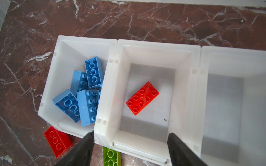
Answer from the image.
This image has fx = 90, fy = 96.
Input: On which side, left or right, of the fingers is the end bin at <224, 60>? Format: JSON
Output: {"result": "right"}
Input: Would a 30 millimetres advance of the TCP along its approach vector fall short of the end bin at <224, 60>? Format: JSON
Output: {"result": true}
